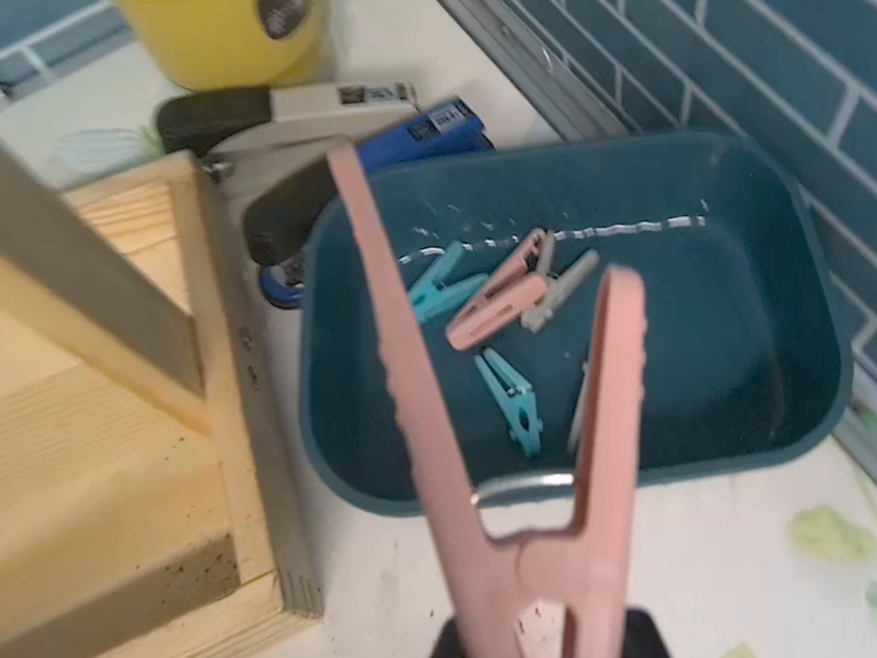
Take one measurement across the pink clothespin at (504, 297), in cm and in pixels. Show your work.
Physical size ≈ 7.8 cm
Edge pixels: (458, 349), (554, 244)
Apparent size = √((554 - 458)² + (349 - 244)²) = 142 px
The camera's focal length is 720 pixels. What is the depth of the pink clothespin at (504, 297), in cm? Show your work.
Depth = focal length × physical size / apparent size = 720 × 7.8 / 142 = 39.5 cm
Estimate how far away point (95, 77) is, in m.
0.529
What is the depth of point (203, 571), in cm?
34.6
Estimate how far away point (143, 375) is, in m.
0.299
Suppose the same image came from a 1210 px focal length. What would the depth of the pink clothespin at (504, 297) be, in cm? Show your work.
Depth = focal length × physical size / apparent size = 1210 × 7.8 / 142 = 66.5 cm
